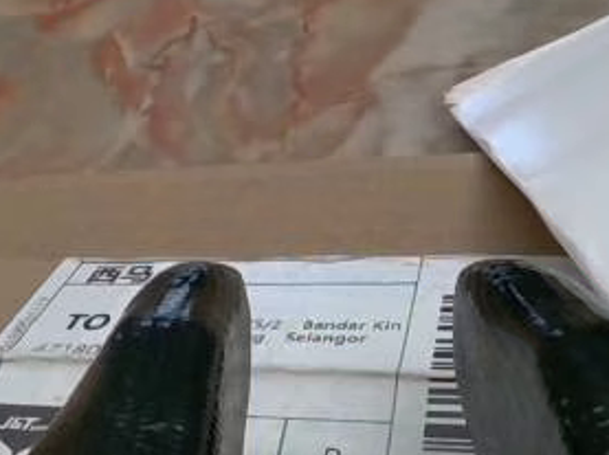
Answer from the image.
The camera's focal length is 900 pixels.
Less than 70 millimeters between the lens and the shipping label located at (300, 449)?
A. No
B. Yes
A. No
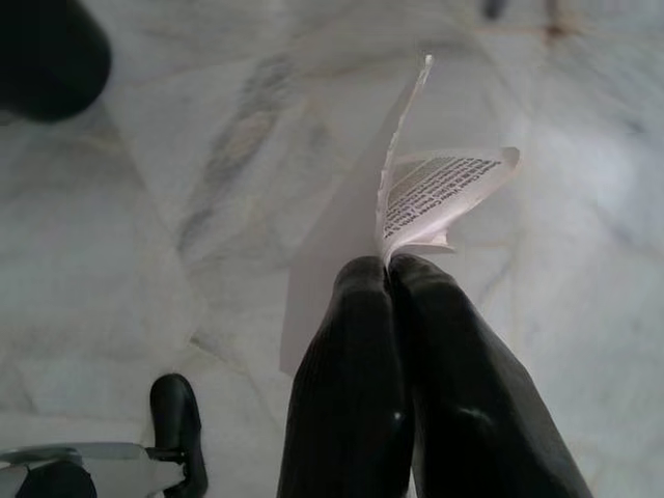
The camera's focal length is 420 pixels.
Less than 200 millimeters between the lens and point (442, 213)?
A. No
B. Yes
B. Yes
